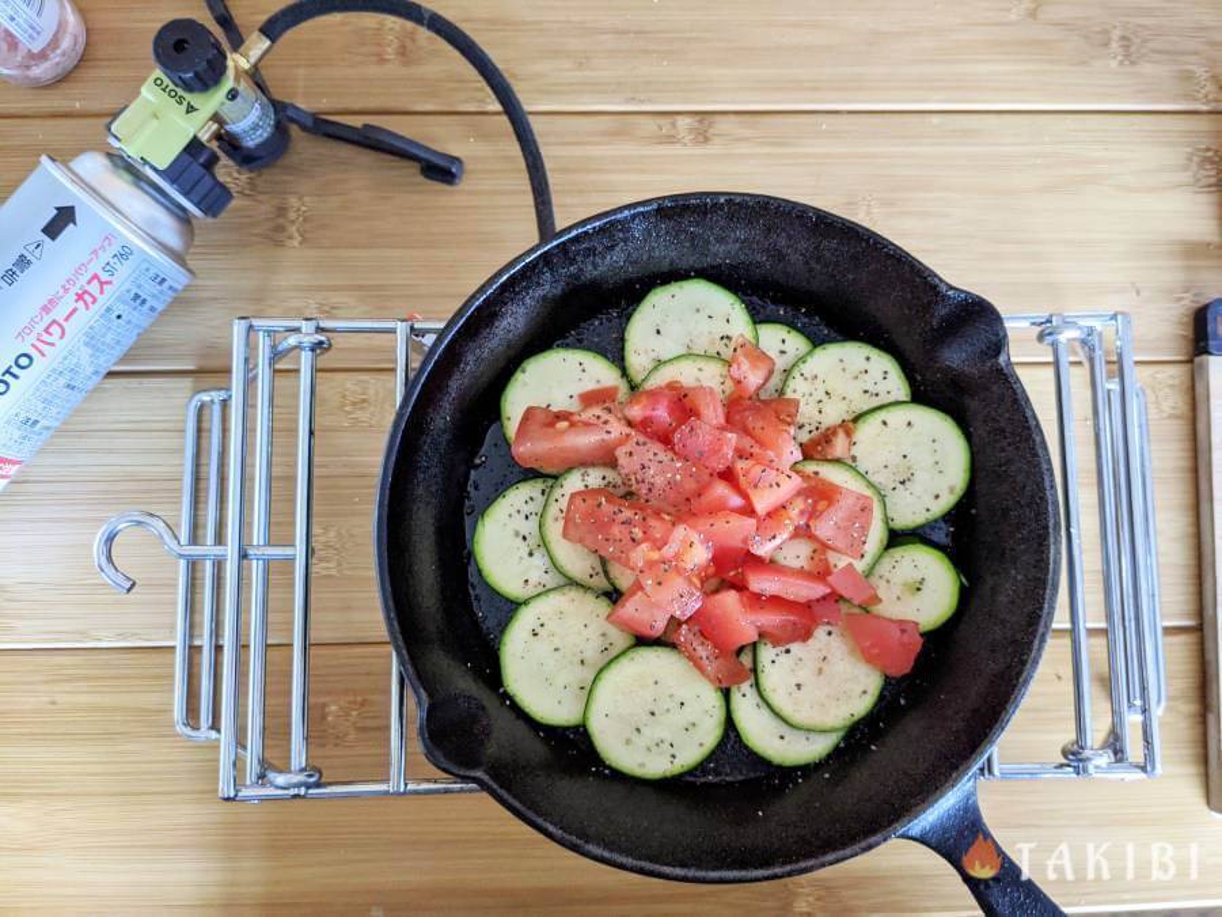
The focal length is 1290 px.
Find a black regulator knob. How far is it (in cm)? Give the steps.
Position in the image: (189, 55)
Edge pixels: (162, 26), (216, 83)
Span in the image = sqrt((216 - 162)**2 + (83 - 26)**2) = 79 px
Real span ~ 2.5 cm
Depth = focal length * real span / span in the image = 1290 * 2.5 / 79 = 40.8 cm
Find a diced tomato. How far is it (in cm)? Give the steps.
Position in the image: (566, 439)
Edge pixels: (513, 443), (630, 434)
Span in the image = sqrt((630 - 513)**2 + (443 - 434)**2) = 117 px
Real span ~ 3.8 cm
Depth = focal length * real span / span in the image = 1290 * 3.8 / 117 = 41.9 cm
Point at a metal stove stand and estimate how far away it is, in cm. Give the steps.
Position in the image: (413, 337)
Edge pixels: (95, 557), (1154, 549)
Span in the image = sqrt((1154 - 95)**2 + (557 - 549)**2) = 1059 px
Real span ~ 35.3 cm
Depth = focal length * real span / span in the image = 1290 * 35.3 / 1059 = 43.0 cm
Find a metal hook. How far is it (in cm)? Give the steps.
Position in the image: (113, 533)
Edge pixels: (95, 564), (169, 523)
Span in the image = sqrt((169 - 95)**2 + (564 - 523)**2) = 85 px
Real span ~ 2.7 cm
Depth = focal length * real span / span in the image = 1290 * 2.7 / 85 = 41.0 cm
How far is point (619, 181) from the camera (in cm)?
50.1
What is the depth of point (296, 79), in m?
0.500
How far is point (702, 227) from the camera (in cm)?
42.2
